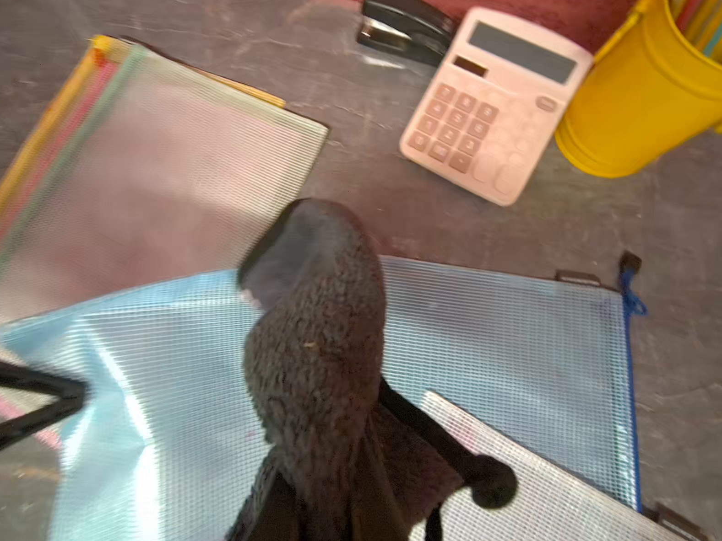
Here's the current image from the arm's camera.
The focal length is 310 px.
Quick check: how far is the spot at pixel 350,74 from the spot at pixel 464,344 (cm)?
29 cm
What's the distance from my viewpoint to the spot at pixel 662,437 (cm)?
27 cm
From the camera's viewpoint, is the spot at pixel 660,392 closer in than the spot at pixel 382,526? Yes or no?
no
what is distance of the spot at pixel 350,74 to the camera
Give it in cm.
34 cm
What's the depth to the spot at pixel 588,433 (cm)?
27 cm
the depth at the spot at pixel 464,230 (cm)?
30 cm
